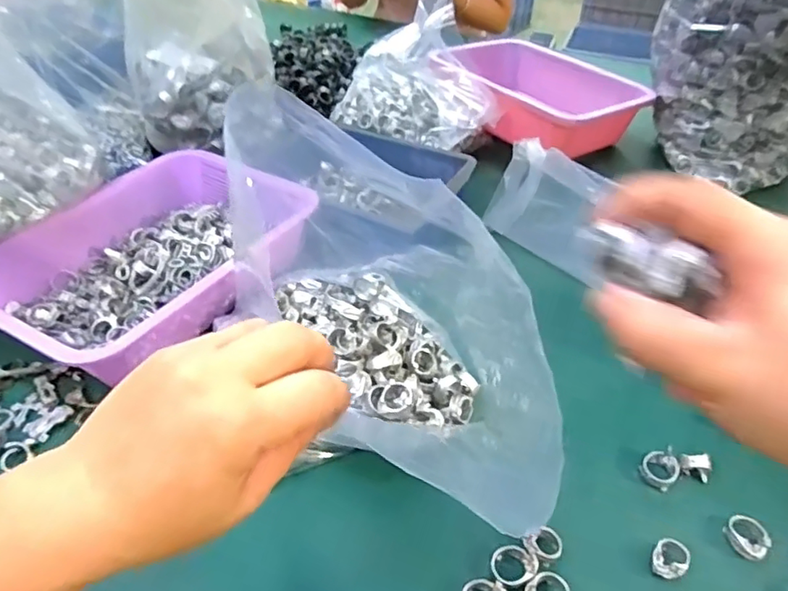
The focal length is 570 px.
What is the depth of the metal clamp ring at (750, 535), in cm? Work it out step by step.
Endpoints: (725, 525), (769, 550)
True size ~ 3.8 cm
Apparent size = sqrt((769 - 725)**2 + (550 - 525)**2) = 51 px
Depth = focal length * true size / apparent size = 570 * 3.8 / 51 = 42.5 cm
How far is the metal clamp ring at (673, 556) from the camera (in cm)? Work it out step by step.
Endpoints: (670, 538), (670, 580)
True size ~ 3.0 cm
Apparent size = 580 - 538 = 42 px
Depth = focal length * true size / apparent size = 570 * 3.0 / 42 = 40.7 cm
